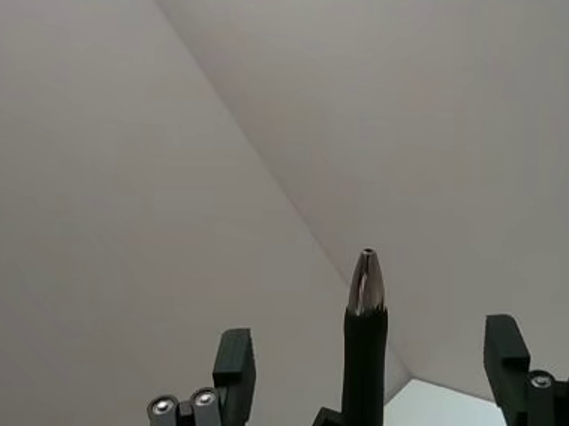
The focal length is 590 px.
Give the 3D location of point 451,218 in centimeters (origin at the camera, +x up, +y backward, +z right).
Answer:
(-0.6, -54.0, 15.6)

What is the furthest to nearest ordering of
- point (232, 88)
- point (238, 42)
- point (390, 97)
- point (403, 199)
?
point (232, 88), point (238, 42), point (403, 199), point (390, 97)

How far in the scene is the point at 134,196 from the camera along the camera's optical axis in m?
0.72

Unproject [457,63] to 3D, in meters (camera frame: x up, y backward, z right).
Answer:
(0.108, -0.408, 0.124)

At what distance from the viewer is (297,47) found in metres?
0.56

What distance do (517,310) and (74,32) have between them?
57.7 centimetres

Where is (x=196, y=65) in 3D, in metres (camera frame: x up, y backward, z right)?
(0.192, -0.769, -0.112)

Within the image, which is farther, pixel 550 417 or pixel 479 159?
pixel 479 159

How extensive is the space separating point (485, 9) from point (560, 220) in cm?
17.2

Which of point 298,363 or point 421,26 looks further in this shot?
point 298,363

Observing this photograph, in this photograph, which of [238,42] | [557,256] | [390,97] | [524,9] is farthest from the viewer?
[238,42]

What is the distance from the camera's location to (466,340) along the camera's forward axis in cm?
66.4

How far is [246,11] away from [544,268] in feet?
1.24

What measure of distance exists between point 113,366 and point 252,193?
263 millimetres

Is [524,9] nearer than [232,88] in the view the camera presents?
Yes

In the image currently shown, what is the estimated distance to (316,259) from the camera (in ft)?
2.71

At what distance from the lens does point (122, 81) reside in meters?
0.72

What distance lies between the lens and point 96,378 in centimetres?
70.2

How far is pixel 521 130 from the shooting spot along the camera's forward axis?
1.307 feet

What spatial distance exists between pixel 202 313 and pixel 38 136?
0.28 meters

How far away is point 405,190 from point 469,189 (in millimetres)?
93

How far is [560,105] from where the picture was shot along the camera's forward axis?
14.03 inches

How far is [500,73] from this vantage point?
1.250 feet
